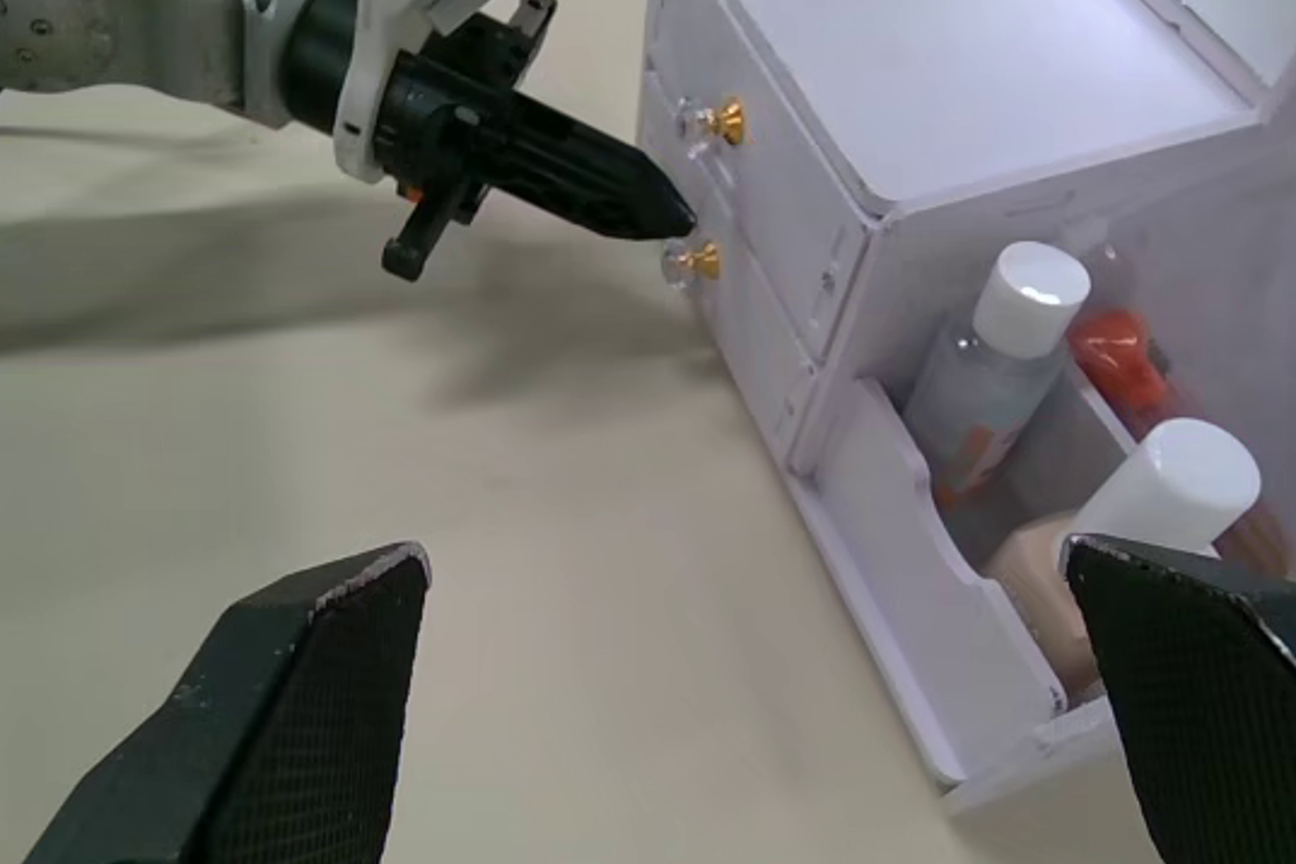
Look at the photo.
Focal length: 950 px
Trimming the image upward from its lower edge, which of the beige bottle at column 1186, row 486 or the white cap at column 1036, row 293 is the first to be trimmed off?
the beige bottle
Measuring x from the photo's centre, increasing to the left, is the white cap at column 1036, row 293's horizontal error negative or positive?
negative
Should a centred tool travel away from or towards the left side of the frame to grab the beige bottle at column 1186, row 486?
away from
